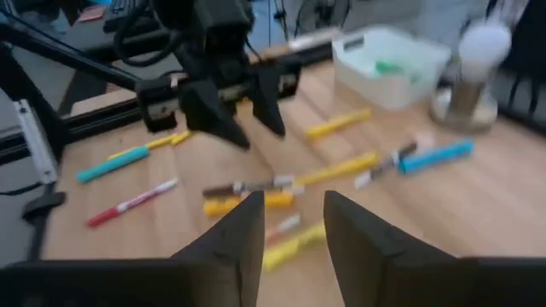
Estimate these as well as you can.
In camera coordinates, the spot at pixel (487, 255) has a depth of 30 centimetres.
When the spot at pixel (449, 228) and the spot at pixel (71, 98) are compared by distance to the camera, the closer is the spot at pixel (449, 228).
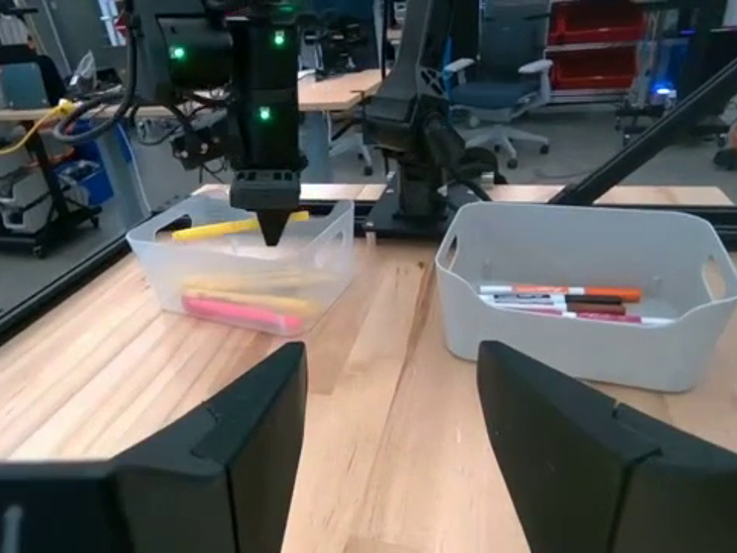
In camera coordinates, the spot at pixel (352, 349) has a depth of 42 centimetres.
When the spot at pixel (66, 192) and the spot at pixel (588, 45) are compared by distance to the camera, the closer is the spot at pixel (66, 192).
